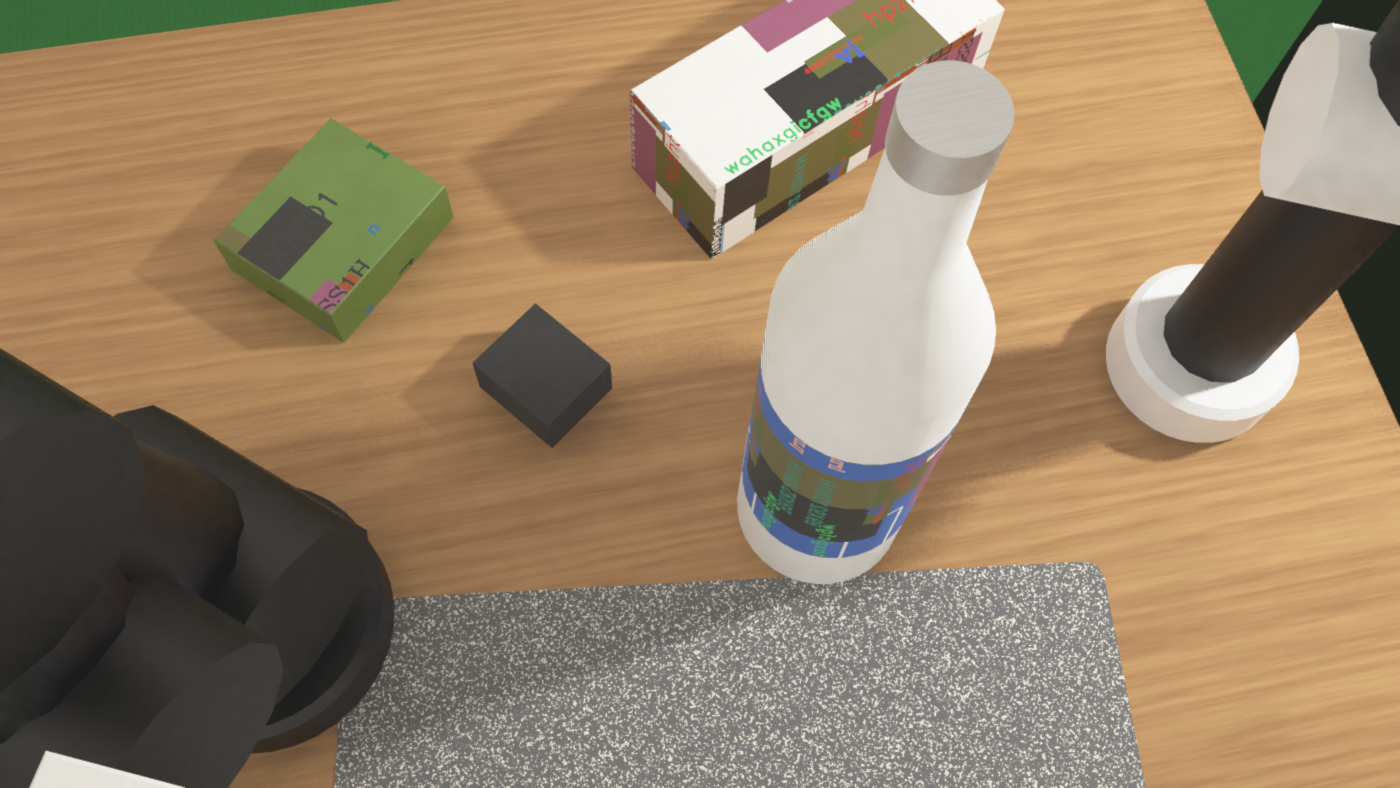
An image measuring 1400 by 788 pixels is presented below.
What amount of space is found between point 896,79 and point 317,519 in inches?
13.63

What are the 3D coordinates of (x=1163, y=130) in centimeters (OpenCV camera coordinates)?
(25.0, -14.2, 69.3)

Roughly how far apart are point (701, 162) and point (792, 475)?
0.603 feet

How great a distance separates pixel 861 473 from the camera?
45.4 cm

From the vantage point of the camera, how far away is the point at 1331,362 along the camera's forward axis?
63.8cm

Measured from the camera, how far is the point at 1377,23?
2.809ft

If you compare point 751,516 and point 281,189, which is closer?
point 751,516

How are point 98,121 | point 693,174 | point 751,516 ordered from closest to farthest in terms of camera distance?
1. point 751,516
2. point 693,174
3. point 98,121

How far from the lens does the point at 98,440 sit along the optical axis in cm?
30.5

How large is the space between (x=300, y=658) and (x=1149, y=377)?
0.391 meters

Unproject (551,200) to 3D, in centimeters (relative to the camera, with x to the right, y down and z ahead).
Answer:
(-7.7, -10.0, 66.3)

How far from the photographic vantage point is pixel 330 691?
523 mm

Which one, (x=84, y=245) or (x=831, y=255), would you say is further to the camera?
(x=84, y=245)

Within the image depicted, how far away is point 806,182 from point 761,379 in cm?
21.9

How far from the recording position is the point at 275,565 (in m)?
0.438

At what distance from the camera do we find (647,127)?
0.621 m

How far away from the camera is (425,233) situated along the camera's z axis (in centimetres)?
63.8
